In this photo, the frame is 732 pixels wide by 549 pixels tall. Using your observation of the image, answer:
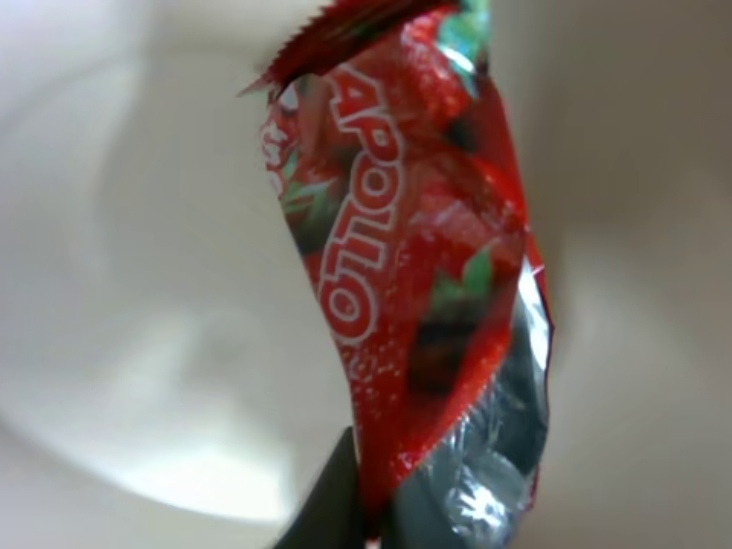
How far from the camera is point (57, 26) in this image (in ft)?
0.282

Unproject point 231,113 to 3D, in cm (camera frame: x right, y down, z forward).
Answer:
(-2.6, -3.1, 9.6)

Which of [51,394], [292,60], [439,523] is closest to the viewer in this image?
[439,523]

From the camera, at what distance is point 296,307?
108 mm

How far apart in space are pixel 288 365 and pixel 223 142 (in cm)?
5.0

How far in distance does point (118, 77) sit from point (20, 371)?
2.73 inches

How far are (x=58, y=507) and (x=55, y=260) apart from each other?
66mm

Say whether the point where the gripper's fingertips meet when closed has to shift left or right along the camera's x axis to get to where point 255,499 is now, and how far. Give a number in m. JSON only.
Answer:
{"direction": "left", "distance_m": 0.029}

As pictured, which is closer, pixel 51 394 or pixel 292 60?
pixel 292 60

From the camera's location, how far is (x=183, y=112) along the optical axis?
0.096 meters

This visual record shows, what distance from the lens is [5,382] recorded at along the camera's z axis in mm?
113

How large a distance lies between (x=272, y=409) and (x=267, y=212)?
47 millimetres

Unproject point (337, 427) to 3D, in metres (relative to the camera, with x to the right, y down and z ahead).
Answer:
(-0.007, 0.037, 0.120)

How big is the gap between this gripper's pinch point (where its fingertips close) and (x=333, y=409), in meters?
0.025

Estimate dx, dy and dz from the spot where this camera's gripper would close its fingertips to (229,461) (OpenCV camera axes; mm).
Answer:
(-34, 12, 26)

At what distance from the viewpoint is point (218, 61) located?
0.092 m

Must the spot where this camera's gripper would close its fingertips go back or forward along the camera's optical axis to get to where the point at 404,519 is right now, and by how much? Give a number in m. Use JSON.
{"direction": "back", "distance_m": 0.035}

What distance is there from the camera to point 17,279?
0.105 metres

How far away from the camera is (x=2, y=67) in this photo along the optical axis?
0.089 meters

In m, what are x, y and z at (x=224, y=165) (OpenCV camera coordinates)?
(-0.028, -0.022, 0.099)

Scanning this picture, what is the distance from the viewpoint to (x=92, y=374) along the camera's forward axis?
112 millimetres

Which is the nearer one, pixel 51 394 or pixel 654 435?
pixel 654 435

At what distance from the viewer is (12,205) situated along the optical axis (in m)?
0.100

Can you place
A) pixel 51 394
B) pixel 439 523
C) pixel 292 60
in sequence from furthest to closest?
pixel 51 394, pixel 292 60, pixel 439 523

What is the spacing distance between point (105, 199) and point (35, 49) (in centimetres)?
2.8
